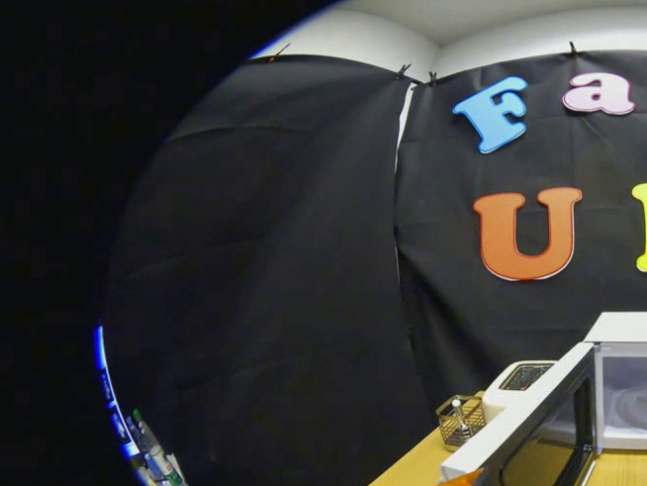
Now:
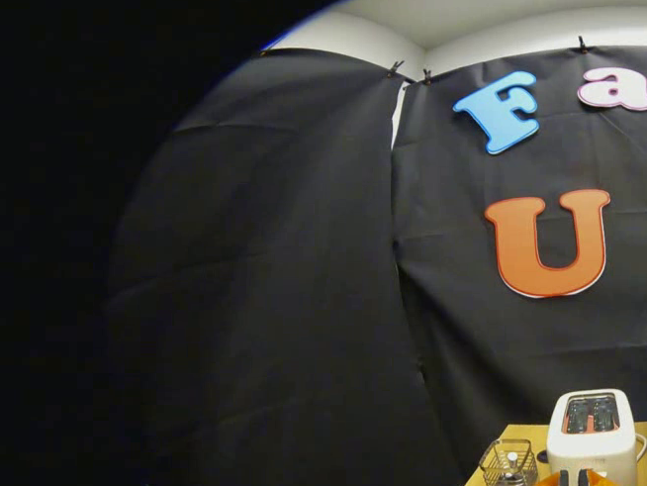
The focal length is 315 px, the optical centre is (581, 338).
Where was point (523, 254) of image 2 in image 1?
[503, 243]
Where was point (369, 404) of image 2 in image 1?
[363, 364]
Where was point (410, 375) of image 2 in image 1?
[400, 343]
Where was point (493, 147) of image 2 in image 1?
[484, 148]
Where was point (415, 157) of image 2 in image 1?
[418, 154]
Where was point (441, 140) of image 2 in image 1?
[441, 139]
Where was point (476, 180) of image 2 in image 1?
[468, 176]
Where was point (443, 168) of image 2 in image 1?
[441, 165]
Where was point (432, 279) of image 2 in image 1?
[425, 262]
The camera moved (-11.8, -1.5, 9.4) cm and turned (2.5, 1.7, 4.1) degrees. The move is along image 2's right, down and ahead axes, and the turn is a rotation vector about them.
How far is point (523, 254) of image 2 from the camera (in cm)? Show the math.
Same point in image 1: (503, 243)
Lens distortion: too large to triangulate
Depth by eye ≈ 70.2 cm
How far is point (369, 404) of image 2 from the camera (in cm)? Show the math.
Same point in image 1: (363, 364)
Lens distortion: too large to triangulate
Depth by eye ≈ 58.3 cm
